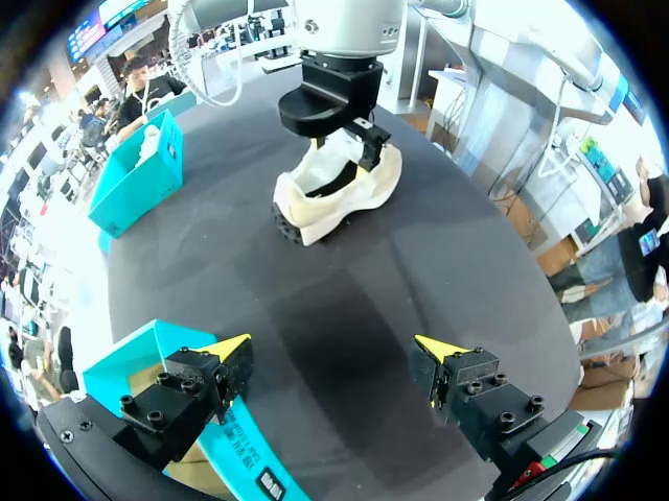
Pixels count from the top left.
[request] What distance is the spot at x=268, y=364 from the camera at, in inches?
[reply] Roughly 11.9 in.
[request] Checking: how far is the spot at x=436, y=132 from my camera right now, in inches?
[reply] Roughly 45.8 in.
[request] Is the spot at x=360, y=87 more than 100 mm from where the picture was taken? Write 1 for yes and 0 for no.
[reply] 1
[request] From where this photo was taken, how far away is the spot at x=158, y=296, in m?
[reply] Roughly 0.353 m.
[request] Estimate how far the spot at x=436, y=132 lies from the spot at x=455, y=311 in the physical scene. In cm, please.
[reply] Roughly 131.8 cm.
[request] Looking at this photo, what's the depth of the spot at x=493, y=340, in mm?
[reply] Roughly 293 mm.
